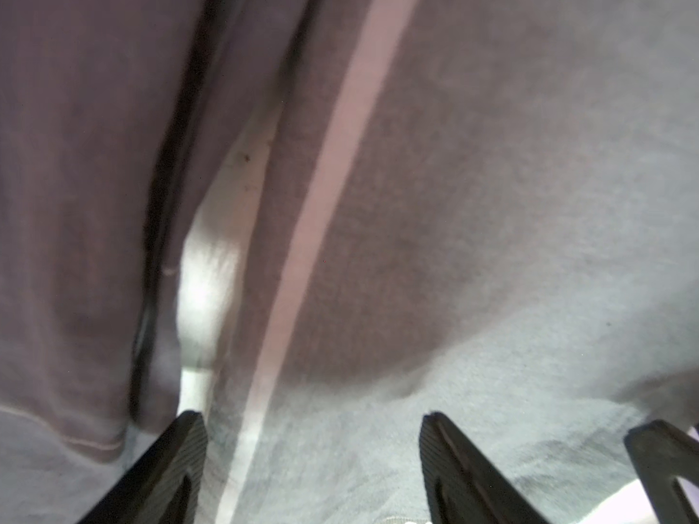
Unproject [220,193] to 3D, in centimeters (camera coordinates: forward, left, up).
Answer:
(6.9, 2.9, 1.4)

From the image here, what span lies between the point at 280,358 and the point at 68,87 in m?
0.063

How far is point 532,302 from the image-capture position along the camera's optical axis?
9.8 cm

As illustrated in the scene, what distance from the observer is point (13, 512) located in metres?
0.089

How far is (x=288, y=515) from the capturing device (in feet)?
0.398

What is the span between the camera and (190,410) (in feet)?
0.306

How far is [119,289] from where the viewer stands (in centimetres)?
5.9

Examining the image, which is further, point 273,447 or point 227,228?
point 273,447

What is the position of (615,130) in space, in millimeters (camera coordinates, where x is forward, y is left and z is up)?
(72, -53, 25)

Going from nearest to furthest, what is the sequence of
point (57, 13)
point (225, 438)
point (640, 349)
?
point (57, 13)
point (225, 438)
point (640, 349)

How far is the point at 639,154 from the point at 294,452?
0.112 m

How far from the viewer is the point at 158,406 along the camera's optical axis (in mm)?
81

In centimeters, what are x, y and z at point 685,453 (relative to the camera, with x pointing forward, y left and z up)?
(14.0, -12.4, -6.7)

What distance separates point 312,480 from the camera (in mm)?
114

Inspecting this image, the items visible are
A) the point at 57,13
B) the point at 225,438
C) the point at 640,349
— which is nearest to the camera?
the point at 57,13

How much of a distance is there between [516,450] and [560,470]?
0.124 ft

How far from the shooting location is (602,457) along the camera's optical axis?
0.581 feet

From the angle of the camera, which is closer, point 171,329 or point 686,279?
point 171,329

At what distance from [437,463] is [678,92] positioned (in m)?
0.092

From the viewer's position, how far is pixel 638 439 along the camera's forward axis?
0.152m

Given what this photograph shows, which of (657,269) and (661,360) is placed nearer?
(657,269)

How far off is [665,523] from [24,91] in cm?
22.9

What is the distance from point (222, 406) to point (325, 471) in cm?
4.9
